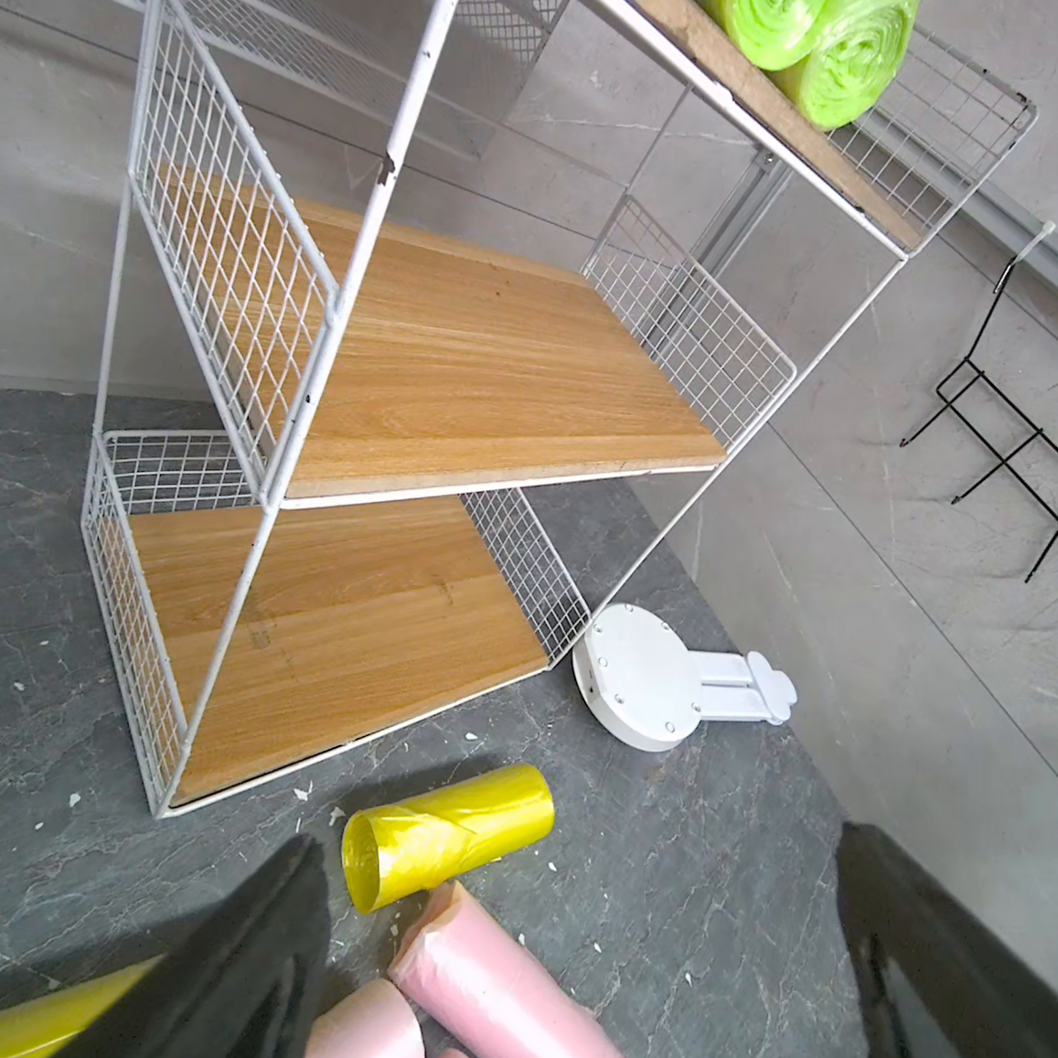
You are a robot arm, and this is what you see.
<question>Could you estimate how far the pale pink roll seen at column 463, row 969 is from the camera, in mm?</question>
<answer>It's roughly 333 mm from the lens.</answer>
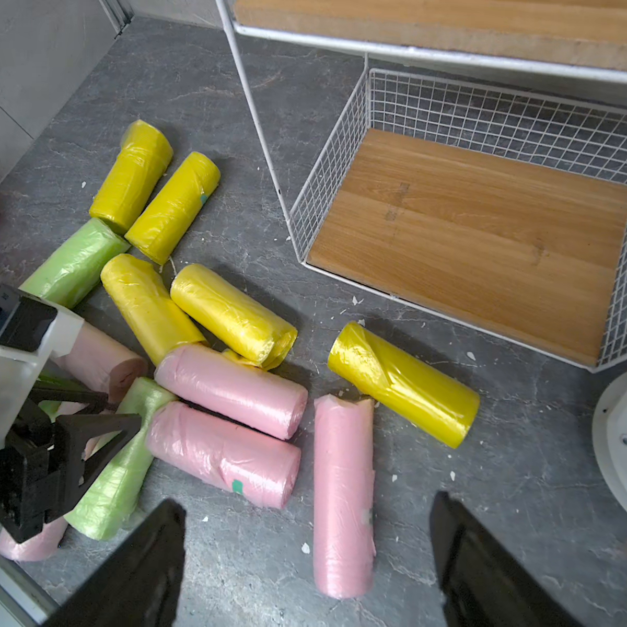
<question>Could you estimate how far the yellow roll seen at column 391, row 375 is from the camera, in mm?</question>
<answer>It's roughly 301 mm from the lens.</answer>
